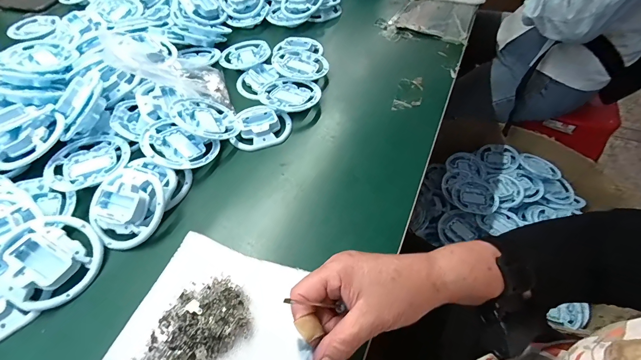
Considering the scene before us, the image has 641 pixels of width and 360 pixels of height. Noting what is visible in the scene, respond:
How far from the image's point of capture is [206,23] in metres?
0.695

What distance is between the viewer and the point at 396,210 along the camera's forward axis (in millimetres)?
432

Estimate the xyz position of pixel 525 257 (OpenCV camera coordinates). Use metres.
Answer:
(0.247, 0.093, 0.368)

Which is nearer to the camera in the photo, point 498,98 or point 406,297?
point 406,297

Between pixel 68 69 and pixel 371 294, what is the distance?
2.134 ft

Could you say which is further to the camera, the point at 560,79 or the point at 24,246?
the point at 560,79

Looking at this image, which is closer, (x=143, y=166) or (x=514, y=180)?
(x=143, y=166)

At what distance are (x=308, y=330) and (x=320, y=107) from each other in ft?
1.340

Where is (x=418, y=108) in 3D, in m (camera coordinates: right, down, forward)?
(0.172, -0.125, 0.538)

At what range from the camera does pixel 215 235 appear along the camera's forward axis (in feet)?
1.302

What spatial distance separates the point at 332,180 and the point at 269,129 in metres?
0.141

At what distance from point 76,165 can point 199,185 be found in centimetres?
17.4

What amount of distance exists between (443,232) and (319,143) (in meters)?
0.456

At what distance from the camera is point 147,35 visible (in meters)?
0.580

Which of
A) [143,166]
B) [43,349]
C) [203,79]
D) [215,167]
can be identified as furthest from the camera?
[203,79]

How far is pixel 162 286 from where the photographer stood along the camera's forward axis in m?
0.346

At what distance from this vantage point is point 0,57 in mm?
525

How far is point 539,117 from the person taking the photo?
816 mm

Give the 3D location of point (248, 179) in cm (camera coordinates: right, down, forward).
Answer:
(-10.8, -0.1, 46.0)

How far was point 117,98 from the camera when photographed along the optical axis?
1.691 feet

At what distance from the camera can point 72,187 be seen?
416 mm

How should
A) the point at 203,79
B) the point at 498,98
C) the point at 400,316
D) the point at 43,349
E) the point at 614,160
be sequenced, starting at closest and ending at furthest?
the point at 400,316, the point at 43,349, the point at 203,79, the point at 498,98, the point at 614,160

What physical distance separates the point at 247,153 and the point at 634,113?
2042 millimetres
